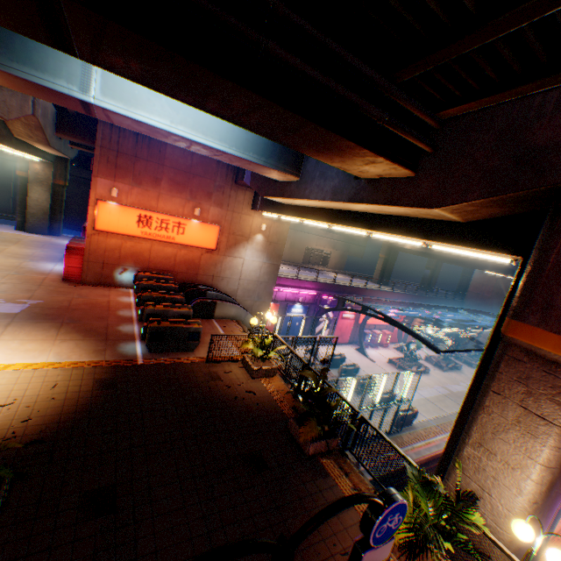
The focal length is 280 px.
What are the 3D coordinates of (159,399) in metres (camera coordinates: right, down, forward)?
(-3.52, 3.44, 8.13)

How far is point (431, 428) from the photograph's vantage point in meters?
21.1

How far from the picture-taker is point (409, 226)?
8.66 m

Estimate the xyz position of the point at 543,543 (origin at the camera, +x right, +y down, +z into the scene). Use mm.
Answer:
(10227, 10227, 10891)

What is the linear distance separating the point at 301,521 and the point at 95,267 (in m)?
15.7

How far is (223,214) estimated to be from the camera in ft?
59.7

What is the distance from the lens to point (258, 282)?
20.9 meters

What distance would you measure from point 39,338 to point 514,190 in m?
13.9

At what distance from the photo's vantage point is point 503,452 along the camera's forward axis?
18.0 feet

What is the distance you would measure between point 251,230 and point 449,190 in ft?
47.4

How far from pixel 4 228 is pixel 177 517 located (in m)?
29.6

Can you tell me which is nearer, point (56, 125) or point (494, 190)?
point (494, 190)

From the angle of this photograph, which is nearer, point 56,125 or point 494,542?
point 494,542

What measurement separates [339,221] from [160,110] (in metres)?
7.26

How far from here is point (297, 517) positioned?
574cm

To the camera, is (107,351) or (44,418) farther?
(107,351)

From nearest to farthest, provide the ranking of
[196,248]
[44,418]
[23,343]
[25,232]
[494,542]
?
[494,542] → [44,418] → [23,343] → [196,248] → [25,232]

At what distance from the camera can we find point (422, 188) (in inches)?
270

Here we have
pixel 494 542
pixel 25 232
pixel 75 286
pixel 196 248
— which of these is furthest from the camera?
pixel 25 232

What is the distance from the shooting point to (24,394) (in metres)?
7.13

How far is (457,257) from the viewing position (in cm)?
3659

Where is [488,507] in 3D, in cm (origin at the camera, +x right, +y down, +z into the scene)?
(416, 455, 561)

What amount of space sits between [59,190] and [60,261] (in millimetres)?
10156
